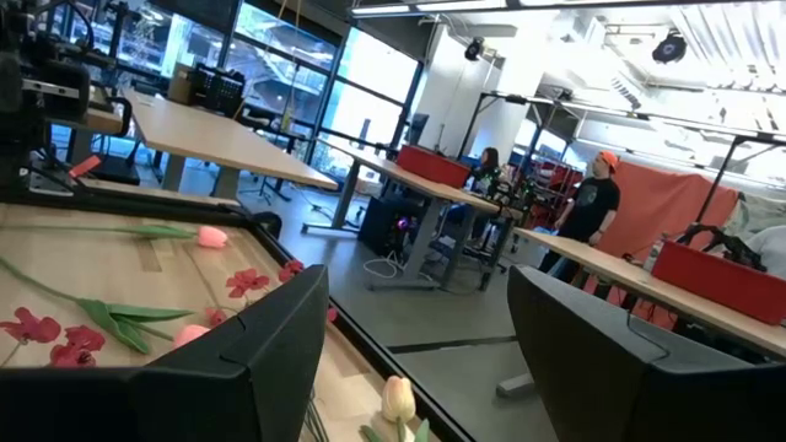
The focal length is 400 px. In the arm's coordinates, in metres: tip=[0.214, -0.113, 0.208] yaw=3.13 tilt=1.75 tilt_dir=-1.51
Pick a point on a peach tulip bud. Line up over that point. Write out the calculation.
Peach tulip bud: at (397, 392)
Where the gripper would land: below the picture
Error right in the picture ≈ 0.061 m
Error up in the picture ≈ 0.254 m
Picture right, in the arm's axes = (cos(yaw), sin(yaw)) = (cos(3.13), sin(3.13)) = (-1.000, 0.012)
Picture up, in the arm's axes = (-sin(yaw), cos(yaw)) = (-0.012, -1.000)
Move = error right × picture right + error up × picture up = 0.061 × (-1.000, 0.012) + 0.254 × (-0.012, -1.000) = (-0.064, -0.253) m
Target = tip + move = (0.214, -0.113) + (-0.064, -0.253) = (0.150, -0.366) m
Distance to move = √((-0.064)² + (-0.253)²) = 0.261 m
Lined up already (within 0.02 m)? 0.261 ≥ 0.02, so no
